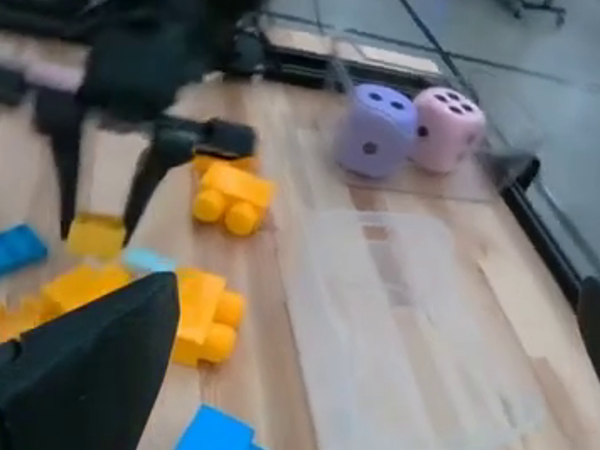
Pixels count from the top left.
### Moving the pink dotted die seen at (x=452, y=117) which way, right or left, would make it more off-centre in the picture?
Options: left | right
right

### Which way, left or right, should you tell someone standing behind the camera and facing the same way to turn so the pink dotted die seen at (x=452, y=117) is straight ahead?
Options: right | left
right

